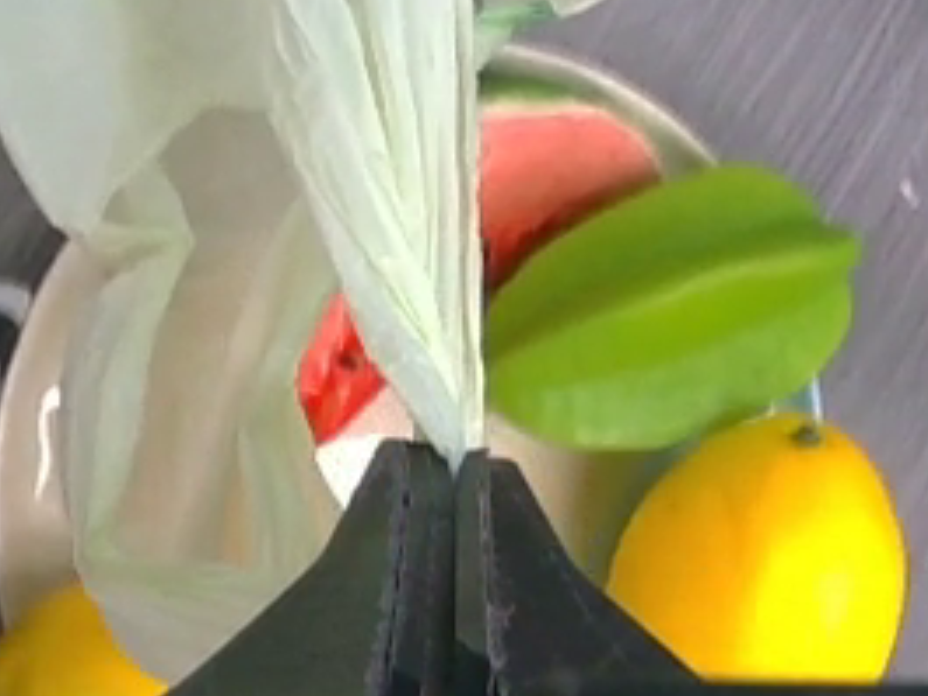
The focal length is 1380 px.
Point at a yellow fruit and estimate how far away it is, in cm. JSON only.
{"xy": [761, 557], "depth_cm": 31.1}
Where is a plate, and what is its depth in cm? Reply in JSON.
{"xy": [590, 487], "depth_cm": 34.1}
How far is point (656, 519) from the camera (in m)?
0.32
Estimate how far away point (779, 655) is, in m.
0.31
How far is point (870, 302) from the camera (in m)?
0.39
